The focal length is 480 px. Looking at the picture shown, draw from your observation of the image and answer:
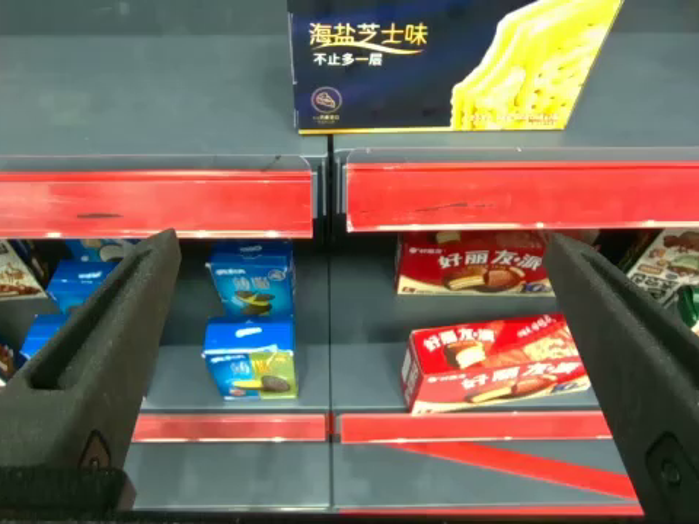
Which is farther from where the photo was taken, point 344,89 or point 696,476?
point 344,89

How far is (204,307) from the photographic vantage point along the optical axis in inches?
25.58

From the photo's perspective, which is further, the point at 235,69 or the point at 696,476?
the point at 235,69

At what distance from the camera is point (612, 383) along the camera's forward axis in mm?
97

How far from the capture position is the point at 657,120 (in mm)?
291

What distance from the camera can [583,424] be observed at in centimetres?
59.3

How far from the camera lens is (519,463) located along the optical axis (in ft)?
2.58

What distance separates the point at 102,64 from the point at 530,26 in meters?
0.30

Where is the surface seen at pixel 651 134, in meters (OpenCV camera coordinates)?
(0.177, -0.075, 0.282)

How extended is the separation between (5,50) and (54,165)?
0.14 meters

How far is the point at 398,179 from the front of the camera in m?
0.27

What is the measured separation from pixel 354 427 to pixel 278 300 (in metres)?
0.18

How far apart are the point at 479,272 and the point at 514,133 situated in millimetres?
385

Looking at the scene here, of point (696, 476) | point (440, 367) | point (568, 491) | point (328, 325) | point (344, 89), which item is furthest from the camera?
point (568, 491)

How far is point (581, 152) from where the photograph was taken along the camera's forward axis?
0.900ft

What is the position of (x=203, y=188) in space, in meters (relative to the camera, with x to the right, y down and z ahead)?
(-0.086, -0.043, 0.273)

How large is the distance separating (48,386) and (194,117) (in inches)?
10.73

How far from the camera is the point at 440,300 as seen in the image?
2.218 feet

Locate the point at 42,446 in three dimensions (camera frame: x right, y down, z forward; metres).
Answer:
(-0.043, 0.026, 0.064)

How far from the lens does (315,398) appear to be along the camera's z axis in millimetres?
588

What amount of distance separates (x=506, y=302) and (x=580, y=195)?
16.34 inches

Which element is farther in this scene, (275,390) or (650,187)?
(275,390)

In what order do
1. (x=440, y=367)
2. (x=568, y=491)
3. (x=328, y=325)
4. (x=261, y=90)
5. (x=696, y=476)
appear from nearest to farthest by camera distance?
(x=696, y=476), (x=261, y=90), (x=440, y=367), (x=328, y=325), (x=568, y=491)
